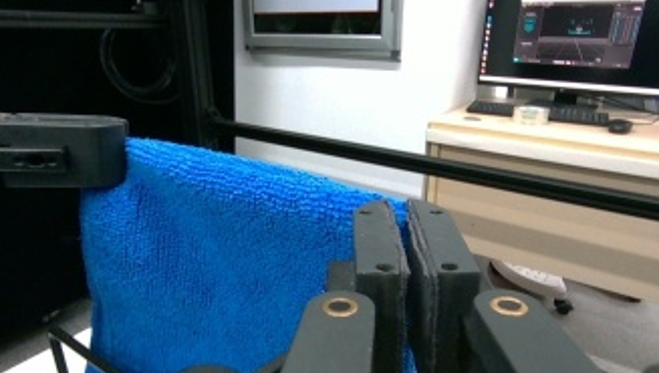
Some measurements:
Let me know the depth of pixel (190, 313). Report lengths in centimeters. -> 17.8 cm
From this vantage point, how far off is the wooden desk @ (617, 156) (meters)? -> 1.052 m
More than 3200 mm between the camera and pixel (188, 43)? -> no
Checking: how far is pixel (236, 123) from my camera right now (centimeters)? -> 145.0 cm
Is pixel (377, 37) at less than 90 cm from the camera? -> no
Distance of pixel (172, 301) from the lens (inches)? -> 7.1 in
